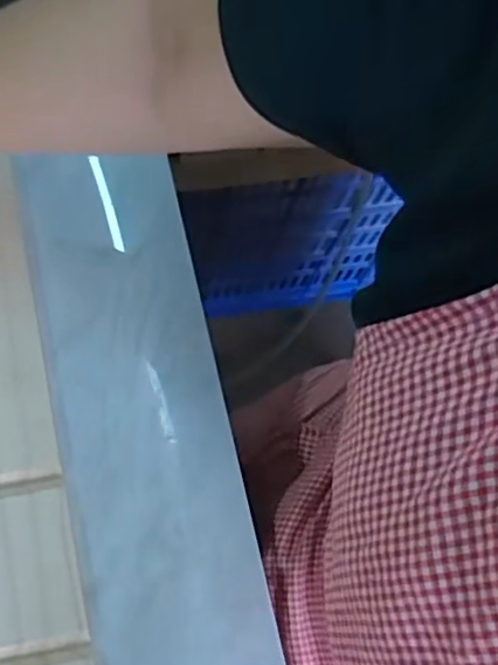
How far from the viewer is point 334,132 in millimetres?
282

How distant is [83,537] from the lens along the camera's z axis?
15.21 inches

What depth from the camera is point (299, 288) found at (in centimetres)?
121.5

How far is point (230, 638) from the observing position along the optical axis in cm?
38.4

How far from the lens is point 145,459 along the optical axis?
41.8cm

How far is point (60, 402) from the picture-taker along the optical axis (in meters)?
0.419

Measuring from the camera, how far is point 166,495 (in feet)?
1.349

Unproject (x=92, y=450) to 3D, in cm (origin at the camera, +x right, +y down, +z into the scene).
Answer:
(-9.9, 7.5, 41.1)

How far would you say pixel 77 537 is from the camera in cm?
38.5

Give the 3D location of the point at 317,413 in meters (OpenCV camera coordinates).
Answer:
(0.046, 0.064, 0.514)

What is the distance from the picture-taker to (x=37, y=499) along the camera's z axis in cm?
38.7
